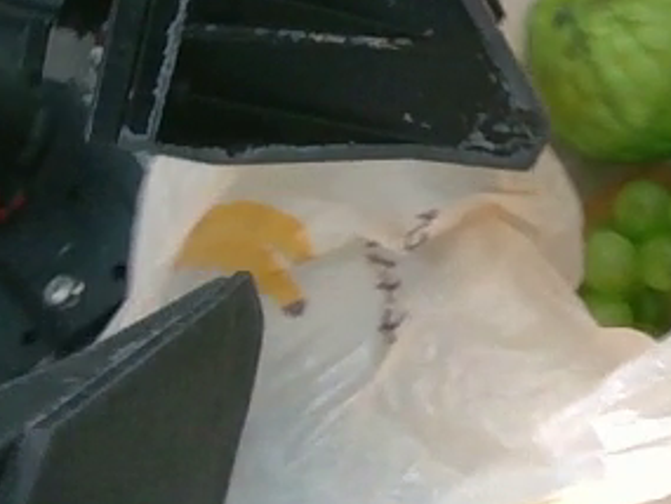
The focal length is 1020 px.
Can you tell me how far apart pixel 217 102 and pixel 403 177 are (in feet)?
0.393

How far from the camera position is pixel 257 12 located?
17.2 centimetres

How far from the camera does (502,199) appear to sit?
29.7 centimetres

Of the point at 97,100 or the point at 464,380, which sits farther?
the point at 464,380

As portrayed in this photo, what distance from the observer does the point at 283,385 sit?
0.288 metres

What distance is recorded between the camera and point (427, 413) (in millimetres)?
275

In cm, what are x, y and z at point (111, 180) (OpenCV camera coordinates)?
(-8.4, -2.9, 41.9)

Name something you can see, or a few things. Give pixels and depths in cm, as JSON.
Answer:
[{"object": "grapes", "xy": [669, 229], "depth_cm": 30.9}, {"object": "green fruit", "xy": [632, 50], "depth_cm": 30.6}]

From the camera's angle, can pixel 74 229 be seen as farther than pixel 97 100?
Yes

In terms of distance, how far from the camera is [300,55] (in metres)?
0.178

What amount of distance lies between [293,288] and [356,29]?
0.126m

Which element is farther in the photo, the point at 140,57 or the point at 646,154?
the point at 646,154

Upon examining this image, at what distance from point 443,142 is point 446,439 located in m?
0.102

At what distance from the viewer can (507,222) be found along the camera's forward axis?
0.297m

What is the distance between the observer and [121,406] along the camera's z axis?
106mm

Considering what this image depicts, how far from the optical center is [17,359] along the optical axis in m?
0.407

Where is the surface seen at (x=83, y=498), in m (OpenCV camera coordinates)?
(-0.022, 0.022, 0.098)

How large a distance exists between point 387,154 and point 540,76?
0.510 ft
